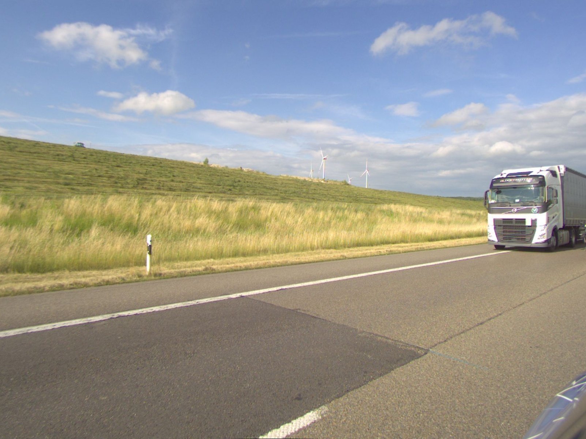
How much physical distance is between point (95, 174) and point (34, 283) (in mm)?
33318

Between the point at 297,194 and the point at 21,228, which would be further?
the point at 297,194

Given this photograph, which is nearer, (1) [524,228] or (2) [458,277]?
(2) [458,277]

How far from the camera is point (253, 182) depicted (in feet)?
186

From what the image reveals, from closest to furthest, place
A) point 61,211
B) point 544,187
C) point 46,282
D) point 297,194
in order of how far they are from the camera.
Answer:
point 46,282 < point 544,187 < point 61,211 < point 297,194

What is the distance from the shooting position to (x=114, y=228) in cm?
1869

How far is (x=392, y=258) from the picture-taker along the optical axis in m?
13.4

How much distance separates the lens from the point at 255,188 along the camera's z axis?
5077 cm

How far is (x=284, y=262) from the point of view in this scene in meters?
11.9

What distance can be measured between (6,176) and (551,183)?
3698 centimetres

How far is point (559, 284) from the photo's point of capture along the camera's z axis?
831 centimetres

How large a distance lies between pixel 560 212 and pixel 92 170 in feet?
136

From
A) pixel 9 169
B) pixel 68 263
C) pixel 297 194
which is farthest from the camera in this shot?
pixel 297 194

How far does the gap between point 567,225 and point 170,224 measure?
20.1 meters

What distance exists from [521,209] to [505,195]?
2144 mm

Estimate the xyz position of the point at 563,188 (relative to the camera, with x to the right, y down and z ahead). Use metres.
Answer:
(12.70, -1.39, 17.71)

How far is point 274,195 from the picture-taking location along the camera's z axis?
47.7 meters

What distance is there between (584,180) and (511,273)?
15.0 meters

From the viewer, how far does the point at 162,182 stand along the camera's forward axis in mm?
40747

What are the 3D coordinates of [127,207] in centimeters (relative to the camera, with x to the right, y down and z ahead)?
(-1081, -74, 2325)

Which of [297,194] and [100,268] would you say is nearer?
[100,268]

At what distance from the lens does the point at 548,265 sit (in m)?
11.6

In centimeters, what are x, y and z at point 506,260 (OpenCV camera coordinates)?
(730, 135, 1283)
